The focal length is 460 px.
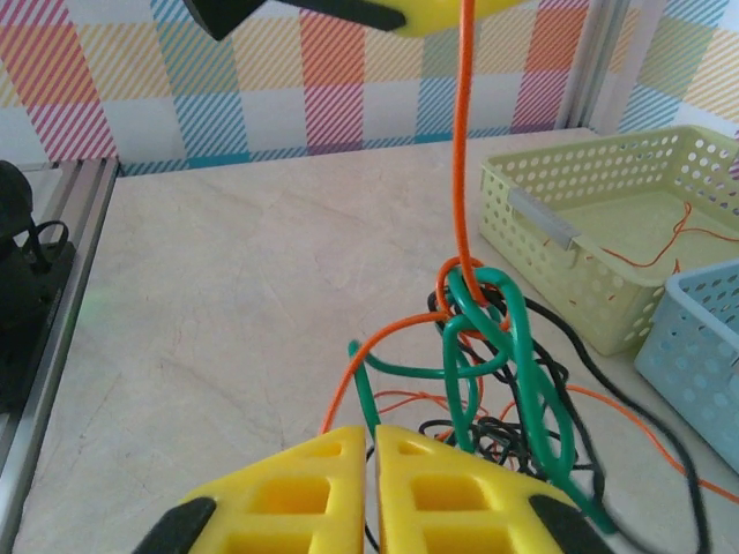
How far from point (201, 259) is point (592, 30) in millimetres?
672

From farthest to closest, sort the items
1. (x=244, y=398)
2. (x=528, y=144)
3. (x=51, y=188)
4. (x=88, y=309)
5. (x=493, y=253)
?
(x=528, y=144)
(x=51, y=188)
(x=493, y=253)
(x=88, y=309)
(x=244, y=398)

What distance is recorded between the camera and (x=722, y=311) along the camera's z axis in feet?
1.118

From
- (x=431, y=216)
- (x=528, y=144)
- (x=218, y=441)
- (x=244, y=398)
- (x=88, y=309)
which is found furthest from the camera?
(x=528, y=144)

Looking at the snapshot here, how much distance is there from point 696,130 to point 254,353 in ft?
1.759

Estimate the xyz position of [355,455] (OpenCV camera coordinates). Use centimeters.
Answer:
(-0.2, 3.0, 7.7)

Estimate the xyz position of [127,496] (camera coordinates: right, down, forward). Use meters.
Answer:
(-0.140, 0.129, 0.266)

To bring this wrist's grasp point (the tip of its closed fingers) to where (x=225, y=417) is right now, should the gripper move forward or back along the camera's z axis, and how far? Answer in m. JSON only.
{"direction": "forward", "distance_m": 0.216}

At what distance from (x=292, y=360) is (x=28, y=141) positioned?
1.646 feet

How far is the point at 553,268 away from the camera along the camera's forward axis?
0.378 m

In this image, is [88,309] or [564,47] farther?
[564,47]

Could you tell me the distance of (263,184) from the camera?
56.6 cm

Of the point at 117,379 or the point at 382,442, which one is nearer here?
the point at 382,442

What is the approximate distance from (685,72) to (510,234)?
40.2cm

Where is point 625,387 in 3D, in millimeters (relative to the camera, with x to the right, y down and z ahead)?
(192, 80, 332)

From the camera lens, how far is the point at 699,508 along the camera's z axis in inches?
10.46

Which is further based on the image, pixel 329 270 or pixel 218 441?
pixel 329 270

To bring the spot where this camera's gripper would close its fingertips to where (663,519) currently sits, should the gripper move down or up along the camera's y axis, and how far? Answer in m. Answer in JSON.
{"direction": "down", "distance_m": 0.105}

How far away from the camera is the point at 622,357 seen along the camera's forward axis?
353 millimetres

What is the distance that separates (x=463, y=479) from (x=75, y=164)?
2.256ft

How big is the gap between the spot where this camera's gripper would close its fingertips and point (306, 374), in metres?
0.252

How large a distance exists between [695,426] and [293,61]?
58.7 centimetres

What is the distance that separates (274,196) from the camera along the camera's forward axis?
21.28 inches

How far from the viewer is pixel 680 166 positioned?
0.531m

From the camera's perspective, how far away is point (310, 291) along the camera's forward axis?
0.410 meters

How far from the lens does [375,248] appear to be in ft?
1.519

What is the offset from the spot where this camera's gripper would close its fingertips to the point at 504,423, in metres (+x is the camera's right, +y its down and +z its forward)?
(0.092, 0.062, 0.211)
